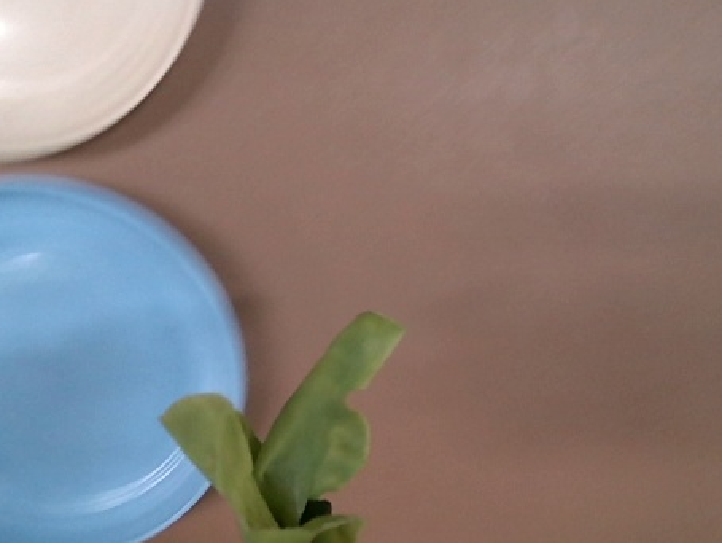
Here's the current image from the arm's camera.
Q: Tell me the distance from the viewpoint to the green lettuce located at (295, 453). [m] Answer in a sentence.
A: Along the camera's viewing axis, the green lettuce located at (295, 453) is 0.13 m out.
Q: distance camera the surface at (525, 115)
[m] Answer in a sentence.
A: The surface at (525, 115) sits 0.33 m from the camera.
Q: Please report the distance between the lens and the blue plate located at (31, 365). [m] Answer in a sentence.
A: Seen from the camera, the blue plate located at (31, 365) lies at a depth of 0.30 m.
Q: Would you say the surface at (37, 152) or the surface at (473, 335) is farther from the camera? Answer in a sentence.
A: Comparing how far the surface at (37, 152) and the surface at (473, 335) are from the camera, the farther is the surface at (473, 335).
